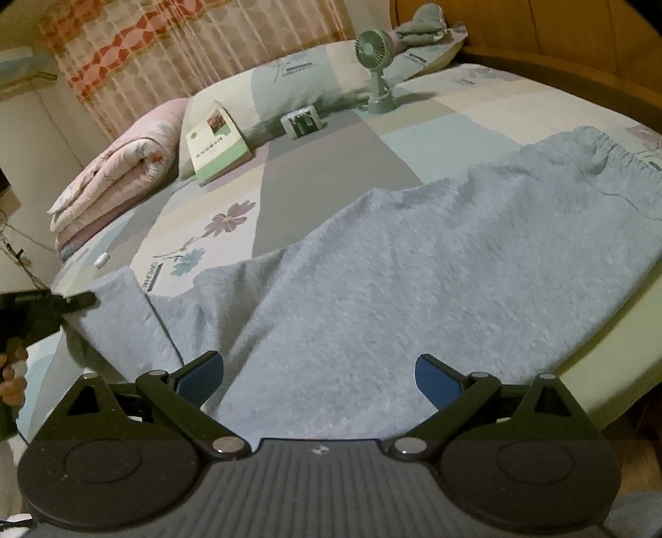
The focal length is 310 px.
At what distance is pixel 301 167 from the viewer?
1.830 feet

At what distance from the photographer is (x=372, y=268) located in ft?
0.952

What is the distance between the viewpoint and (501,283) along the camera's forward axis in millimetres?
213

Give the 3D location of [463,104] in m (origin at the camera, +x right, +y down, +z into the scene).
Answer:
(0.295, -0.381, 0.518)

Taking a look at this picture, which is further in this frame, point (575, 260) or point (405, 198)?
point (405, 198)

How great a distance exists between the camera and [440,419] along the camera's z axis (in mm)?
67

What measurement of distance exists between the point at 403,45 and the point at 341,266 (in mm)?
1010

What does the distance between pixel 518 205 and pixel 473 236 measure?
0.200ft

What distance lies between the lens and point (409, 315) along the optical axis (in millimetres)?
239

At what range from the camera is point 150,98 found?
6.285 ft

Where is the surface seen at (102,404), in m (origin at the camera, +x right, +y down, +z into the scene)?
(-0.056, 0.030, 0.060)

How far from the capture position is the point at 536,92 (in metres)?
0.464

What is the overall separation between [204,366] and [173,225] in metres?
0.636

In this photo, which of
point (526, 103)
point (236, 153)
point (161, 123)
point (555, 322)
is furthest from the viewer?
point (161, 123)

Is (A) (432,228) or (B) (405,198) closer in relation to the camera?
(A) (432,228)

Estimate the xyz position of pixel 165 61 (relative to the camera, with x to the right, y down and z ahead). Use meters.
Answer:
(-1.247, -1.789, 1.728)

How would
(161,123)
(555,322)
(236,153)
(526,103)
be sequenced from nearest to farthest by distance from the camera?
1. (555,322)
2. (526,103)
3. (236,153)
4. (161,123)

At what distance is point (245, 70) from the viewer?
1.935 metres

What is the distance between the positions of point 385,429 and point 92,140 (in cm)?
319.1

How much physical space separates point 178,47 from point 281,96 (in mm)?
1933

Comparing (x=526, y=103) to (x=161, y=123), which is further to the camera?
(x=161, y=123)

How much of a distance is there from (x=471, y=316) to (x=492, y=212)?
11.7 cm

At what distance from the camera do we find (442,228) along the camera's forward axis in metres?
0.283
